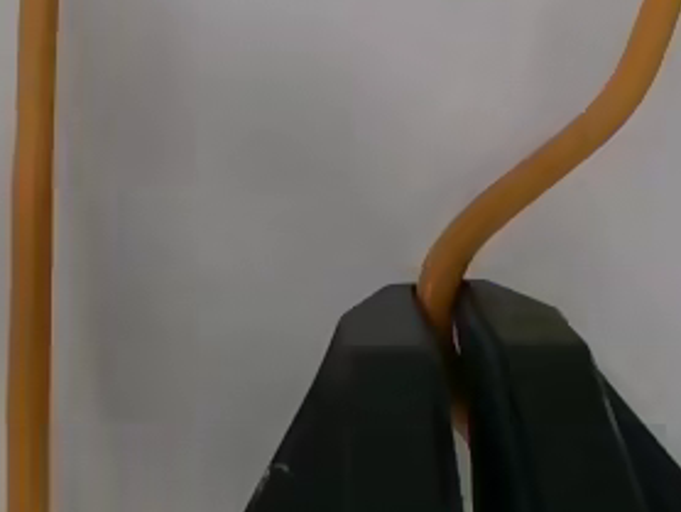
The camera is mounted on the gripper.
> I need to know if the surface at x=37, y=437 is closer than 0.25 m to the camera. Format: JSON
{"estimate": true}
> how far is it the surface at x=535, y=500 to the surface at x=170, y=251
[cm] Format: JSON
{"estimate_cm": 6.3}
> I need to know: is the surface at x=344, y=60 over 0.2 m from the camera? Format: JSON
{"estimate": false}
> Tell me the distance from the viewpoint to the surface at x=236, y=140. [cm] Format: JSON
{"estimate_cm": 12.0}
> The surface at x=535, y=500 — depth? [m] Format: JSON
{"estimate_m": 0.065}
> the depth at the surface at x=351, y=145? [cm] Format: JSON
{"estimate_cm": 12.5}
